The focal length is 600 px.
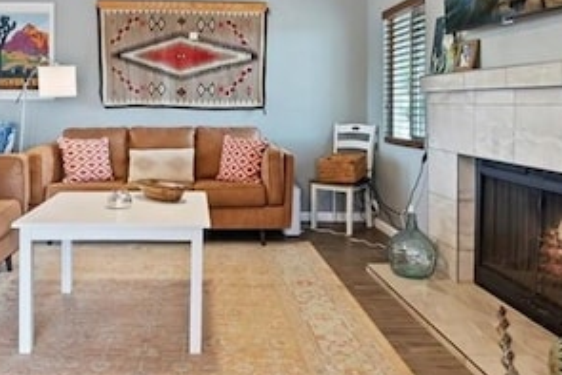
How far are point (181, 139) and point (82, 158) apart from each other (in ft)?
3.04

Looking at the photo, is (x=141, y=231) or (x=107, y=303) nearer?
(x=141, y=231)

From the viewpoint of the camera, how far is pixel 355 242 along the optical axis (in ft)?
17.2

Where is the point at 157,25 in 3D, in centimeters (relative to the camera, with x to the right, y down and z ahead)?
(-122, -159, 563)

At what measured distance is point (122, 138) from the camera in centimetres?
545

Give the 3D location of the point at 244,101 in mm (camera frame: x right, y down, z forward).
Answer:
(-376, -861, 5914)

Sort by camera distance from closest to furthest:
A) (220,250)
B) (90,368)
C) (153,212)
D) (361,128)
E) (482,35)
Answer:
(90,368) → (153,212) → (482,35) → (220,250) → (361,128)

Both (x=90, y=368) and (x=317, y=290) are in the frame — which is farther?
(x=317, y=290)

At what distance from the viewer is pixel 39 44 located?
553 centimetres

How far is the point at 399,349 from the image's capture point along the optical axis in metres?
3.10

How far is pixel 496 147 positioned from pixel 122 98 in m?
3.58

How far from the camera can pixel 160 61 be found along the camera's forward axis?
18.7 feet

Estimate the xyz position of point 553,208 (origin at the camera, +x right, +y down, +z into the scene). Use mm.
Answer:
(1334, 81, 3272)

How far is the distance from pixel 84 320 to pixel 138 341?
0.42 metres

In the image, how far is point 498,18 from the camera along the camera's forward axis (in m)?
3.36

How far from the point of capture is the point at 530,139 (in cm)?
317

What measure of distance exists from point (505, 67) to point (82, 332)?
8.52ft

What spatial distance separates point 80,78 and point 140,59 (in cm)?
63

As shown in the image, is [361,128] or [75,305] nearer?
[75,305]

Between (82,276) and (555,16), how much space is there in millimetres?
3160

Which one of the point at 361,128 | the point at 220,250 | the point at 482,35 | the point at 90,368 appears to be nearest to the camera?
the point at 90,368

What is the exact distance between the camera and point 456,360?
9.88 feet

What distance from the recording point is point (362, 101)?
6146 millimetres
